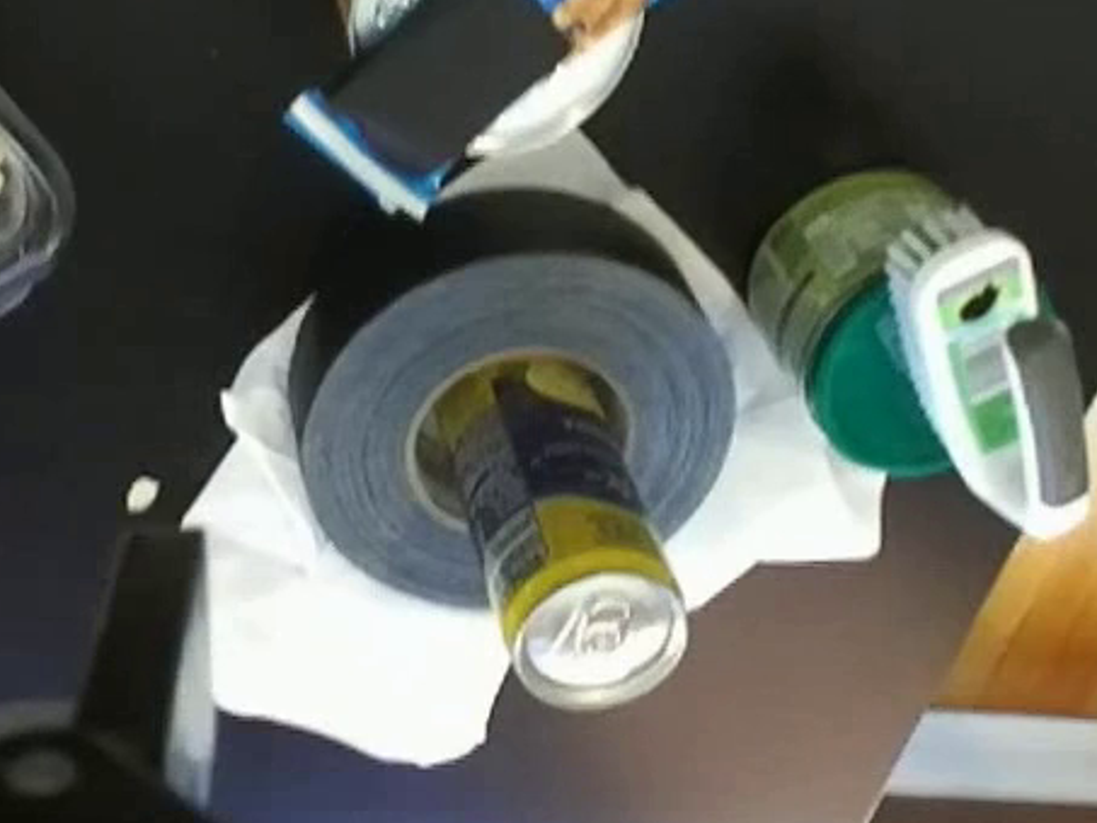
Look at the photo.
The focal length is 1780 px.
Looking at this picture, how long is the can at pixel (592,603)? 12 cm
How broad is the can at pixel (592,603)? 5 cm
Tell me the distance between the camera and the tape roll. 57 cm
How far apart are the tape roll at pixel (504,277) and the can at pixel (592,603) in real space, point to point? 11 cm
